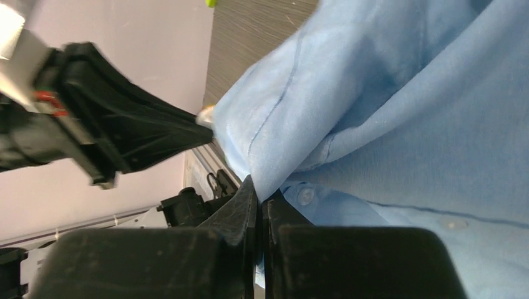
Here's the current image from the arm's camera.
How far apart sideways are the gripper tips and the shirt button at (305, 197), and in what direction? Best guess: 3cm to the right.
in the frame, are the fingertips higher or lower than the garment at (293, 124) The fingertips are lower in the frame.
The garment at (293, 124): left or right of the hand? Hmm, right.
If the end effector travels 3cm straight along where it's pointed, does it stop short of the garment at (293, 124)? nope
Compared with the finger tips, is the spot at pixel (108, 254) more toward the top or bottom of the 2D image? The spot at pixel (108, 254) is nearer the bottom of the 2D image than the finger tips.
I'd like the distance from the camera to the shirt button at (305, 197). 17cm, roughly.
